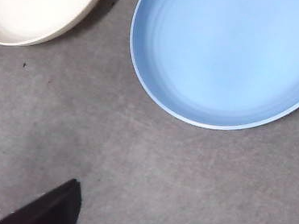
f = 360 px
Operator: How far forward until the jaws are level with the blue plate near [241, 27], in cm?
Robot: The blue plate near [241, 27] is 25.0 cm ahead.
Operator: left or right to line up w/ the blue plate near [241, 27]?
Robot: Should be right.
